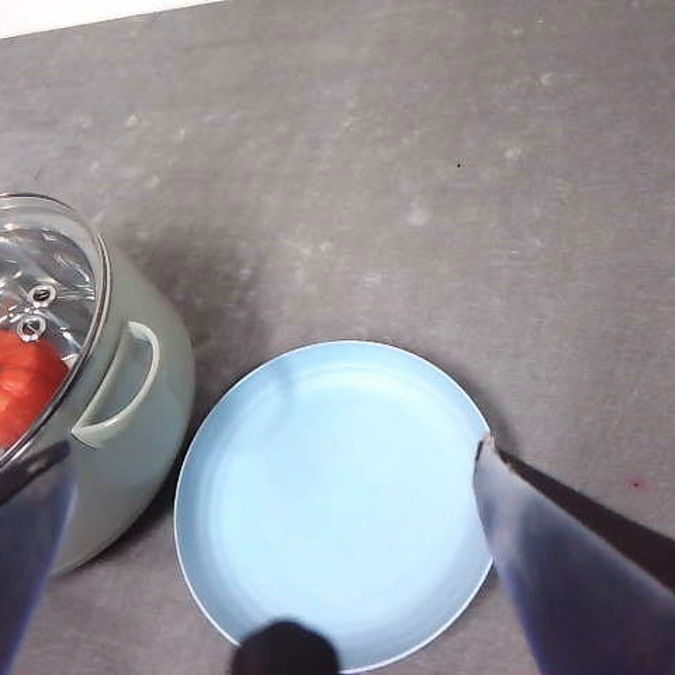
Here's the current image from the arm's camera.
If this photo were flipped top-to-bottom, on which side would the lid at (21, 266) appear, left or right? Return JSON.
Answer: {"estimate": "left"}
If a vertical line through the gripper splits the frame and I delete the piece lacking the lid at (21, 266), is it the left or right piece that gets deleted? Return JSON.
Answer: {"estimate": "right"}
